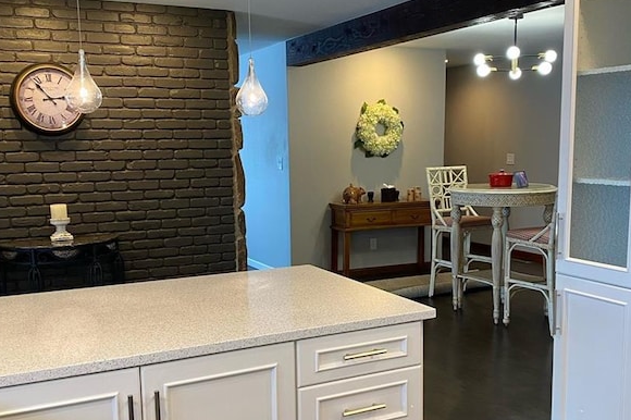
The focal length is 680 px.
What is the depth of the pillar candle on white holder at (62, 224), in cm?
430.9
